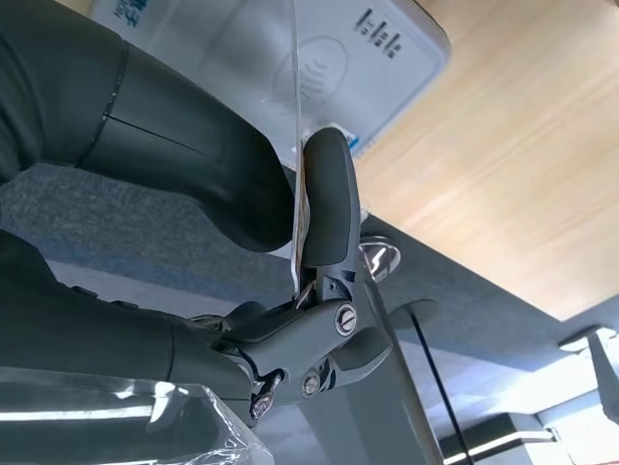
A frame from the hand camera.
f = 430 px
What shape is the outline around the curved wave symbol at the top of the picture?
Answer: The outline is a rounded oval.
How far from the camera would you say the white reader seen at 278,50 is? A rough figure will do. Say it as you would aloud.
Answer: Sixteen centimetres
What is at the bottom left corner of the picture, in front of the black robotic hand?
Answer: It is a piece of shiny, clear plastic.
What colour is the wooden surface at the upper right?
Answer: Light tan
